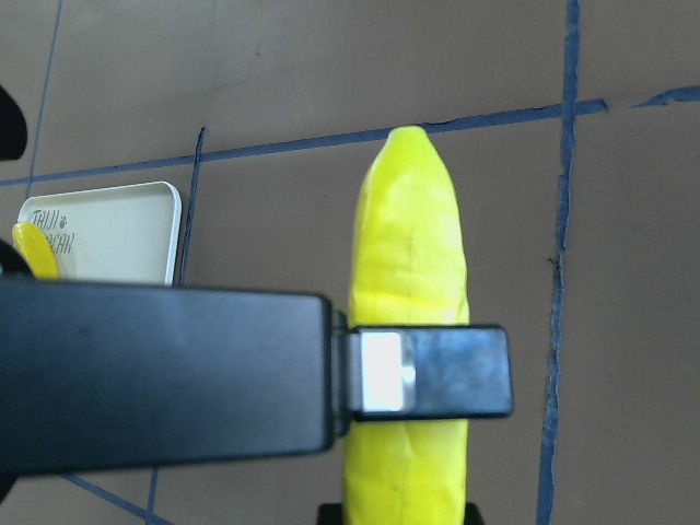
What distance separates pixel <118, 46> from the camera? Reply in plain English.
Roughly 28.0 inches.
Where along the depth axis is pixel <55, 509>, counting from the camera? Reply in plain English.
Pixel <55, 509> sits about 25.1 inches away.
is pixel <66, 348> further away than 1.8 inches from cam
yes
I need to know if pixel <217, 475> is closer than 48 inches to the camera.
yes
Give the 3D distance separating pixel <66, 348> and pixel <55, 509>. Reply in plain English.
About 28.4 inches apart.
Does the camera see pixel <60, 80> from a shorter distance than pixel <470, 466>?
no
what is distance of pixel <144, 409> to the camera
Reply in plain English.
Close to 2.9 inches.
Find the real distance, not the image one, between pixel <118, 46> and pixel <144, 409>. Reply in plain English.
Somewhere around 30.5 inches.
